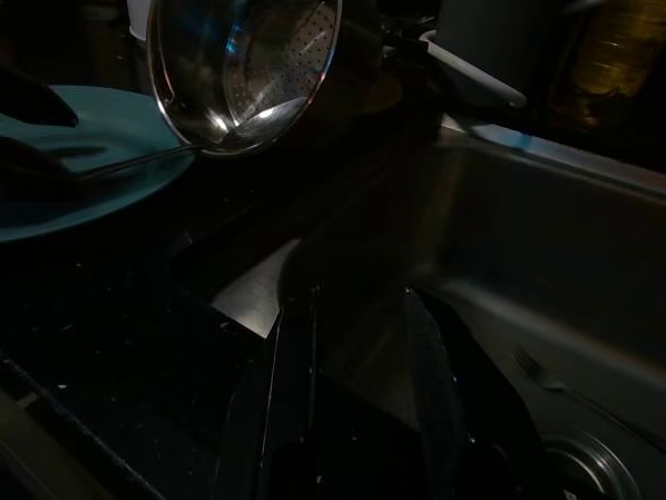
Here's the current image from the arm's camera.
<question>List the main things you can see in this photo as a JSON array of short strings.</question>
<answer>["plate", "metal colander", "sink", "fork", "drain", "dark countertop", "bottle of yellowish liquid", "gripper fingers"]</answer>
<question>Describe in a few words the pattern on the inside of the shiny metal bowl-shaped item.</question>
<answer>Rows of small round holes</answer>
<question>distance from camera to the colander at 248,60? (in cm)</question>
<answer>Somewhere near 34.9 cm.</answer>
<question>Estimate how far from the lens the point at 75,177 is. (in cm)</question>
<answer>I'd estimate 26.0 cm.</answer>
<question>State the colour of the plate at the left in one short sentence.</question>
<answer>The plate is teal.</answer>
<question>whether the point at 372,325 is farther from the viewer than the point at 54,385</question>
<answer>yes</answer>
